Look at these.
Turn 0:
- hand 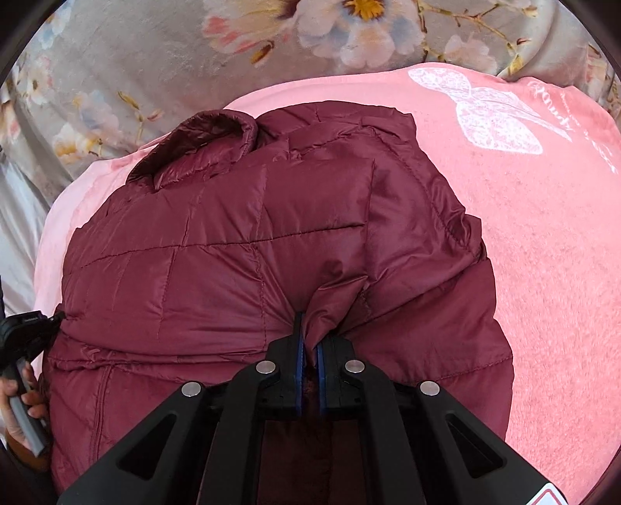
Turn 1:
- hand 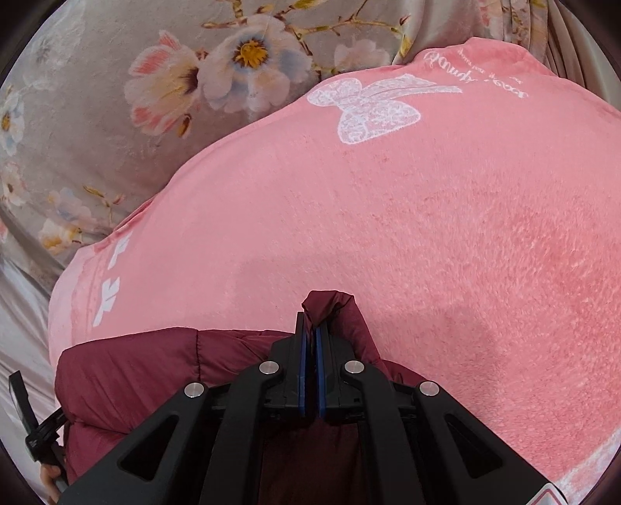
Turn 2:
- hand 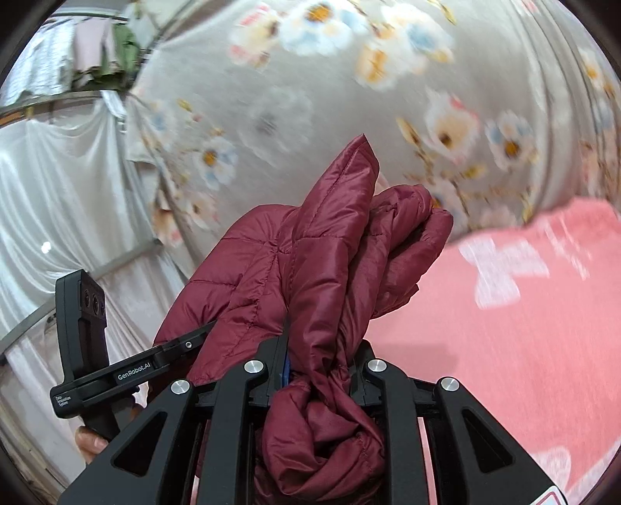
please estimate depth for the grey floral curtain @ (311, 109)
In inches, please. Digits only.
20.1
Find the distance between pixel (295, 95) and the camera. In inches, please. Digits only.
19.6
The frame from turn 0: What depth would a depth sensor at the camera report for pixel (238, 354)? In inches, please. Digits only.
4.4
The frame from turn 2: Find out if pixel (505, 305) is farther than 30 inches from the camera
No.
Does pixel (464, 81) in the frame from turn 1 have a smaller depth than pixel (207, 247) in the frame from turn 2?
Yes.
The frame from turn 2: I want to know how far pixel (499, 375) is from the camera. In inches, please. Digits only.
10.0
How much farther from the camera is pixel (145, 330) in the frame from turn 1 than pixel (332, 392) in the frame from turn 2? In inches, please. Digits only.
6.5
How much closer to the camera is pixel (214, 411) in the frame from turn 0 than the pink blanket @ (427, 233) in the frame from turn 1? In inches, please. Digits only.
3.1
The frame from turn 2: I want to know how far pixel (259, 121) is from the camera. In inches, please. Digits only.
21.6
